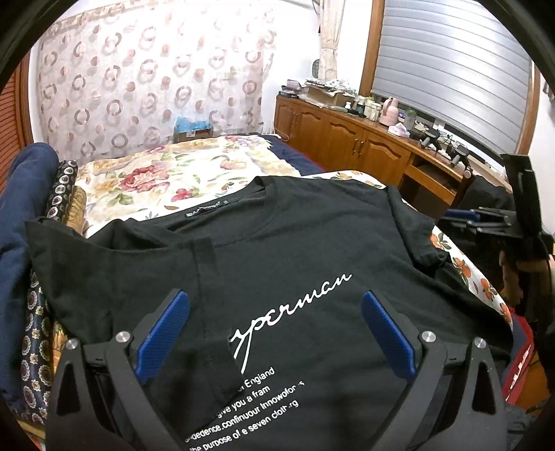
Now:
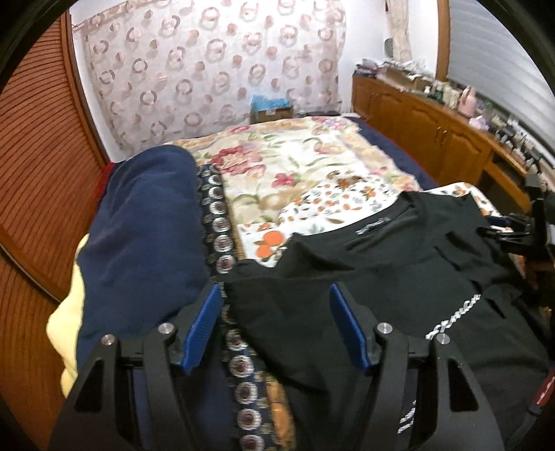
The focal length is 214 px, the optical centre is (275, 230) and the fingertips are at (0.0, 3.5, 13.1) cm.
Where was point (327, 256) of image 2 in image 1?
[145, 234]
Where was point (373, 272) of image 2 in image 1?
[188, 249]
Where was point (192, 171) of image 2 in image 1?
[48, 161]
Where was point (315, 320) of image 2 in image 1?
[117, 289]
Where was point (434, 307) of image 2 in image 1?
[267, 286]
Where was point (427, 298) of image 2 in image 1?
[258, 277]
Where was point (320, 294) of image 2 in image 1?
[126, 265]
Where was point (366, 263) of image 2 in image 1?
[182, 240]
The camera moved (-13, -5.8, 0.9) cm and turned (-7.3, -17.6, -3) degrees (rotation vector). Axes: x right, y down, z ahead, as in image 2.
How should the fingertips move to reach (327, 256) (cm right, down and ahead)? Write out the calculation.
Match in image 1: (145, 234)
Lens distortion: too large to triangulate
Depth ~ 22.5 cm
Right of the camera ~ 5.7 cm
Down from the camera ~ 2.8 cm
From the fingertips = (right, down, depth) - fingertips = (5.7, 2.8, 22.5) - (0.0, 3.5, 13.1) = (5.7, -0.7, 9.4) cm
Between the fingers? no
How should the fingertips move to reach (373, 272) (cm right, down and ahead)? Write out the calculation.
Match in image 1: (188, 249)
Lens distortion: too large to triangulate
Depth ~ 21.4 cm
Right of the camera ~ 10.7 cm
Down from the camera ~ 4.6 cm
From the fingertips = (right, down, depth) - fingertips = (10.7, 4.6, 21.4) - (0.0, 3.5, 13.1) = (10.7, 1.1, 8.3) cm
Between the fingers? no
